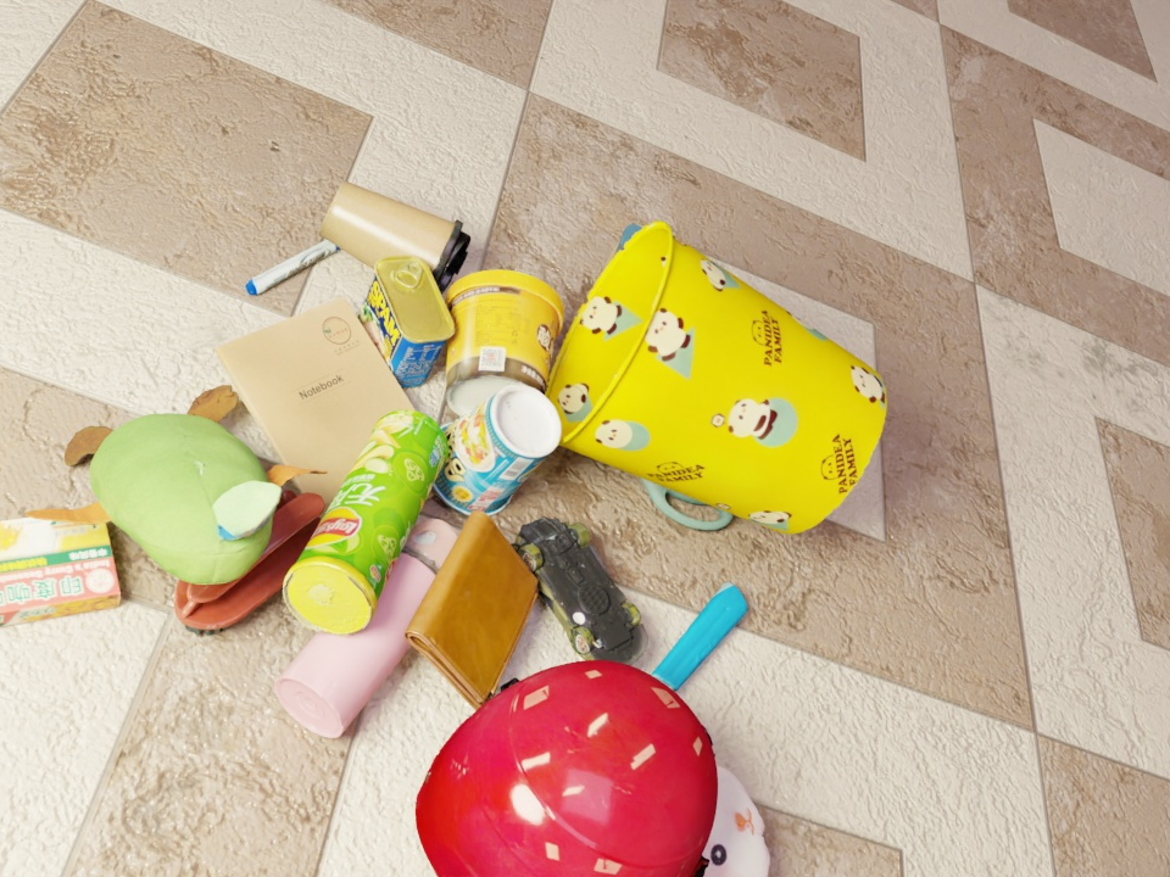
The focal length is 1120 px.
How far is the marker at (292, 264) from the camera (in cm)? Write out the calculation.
Opposite edges: (246, 292), (333, 243)
Physical span across the line of sight ≈ 10.0 cm
Span in pixels = √((333 − 246)² + (292 − 243)²) = 100 px
Distance from the camera = focal length × physical span / span in pixels = 1120 × 10.0 / 100 = 112.0 cm
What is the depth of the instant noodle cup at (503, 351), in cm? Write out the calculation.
Opposite edges: (466, 275), (465, 416)
Physical span across the line of sight ≈ 13.6 cm
Span in pixels = √((466 − 465)² + (416 − 275)²) = 141 px
Distance from the camera = focal length × physical span / span in pixels = 1120 × 13.6 / 141 = 108.0 cm
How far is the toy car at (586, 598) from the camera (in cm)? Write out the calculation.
Opposite edges: (535, 519), (626, 662)
Physical span across the line of sight ≈ 15.0 cm
Span in pixels = √((626 − 535)² + (662 − 519)²) = 169 px
Distance from the camera = focal length × physical span / span in pixels = 1120 × 15.0 / 169 = 99.4 cm
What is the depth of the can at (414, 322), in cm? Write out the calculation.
Opposite edges: (376, 265), (434, 367)
Physical span across the line of sight ≈ 11.3 cm
Span in pixels = √((434 − 376)² + (367 − 265)²) = 117 px
Distance from the camera = focal length × physical span / span in pixels = 1120 × 11.3 / 117 = 108.2 cm
